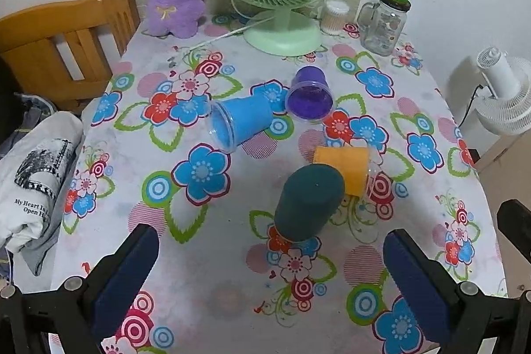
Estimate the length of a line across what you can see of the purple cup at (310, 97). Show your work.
True span ~ 8.7 cm
Edge pixels: (302, 119), (322, 71)
Apparent span = sqrt((322 - 302)**2 + (119 - 71)**2) = 52 px
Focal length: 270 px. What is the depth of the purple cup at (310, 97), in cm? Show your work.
Depth = focal length * true span / apparent span = 270 * 8.7 / 52 = 45.2 cm
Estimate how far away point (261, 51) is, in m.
0.542
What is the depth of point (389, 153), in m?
0.421
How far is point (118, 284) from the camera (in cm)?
7.3
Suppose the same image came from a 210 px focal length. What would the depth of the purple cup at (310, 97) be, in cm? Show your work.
Depth = focal length * true span / apparent span = 210 * 8.7 / 52 = 35.1 cm
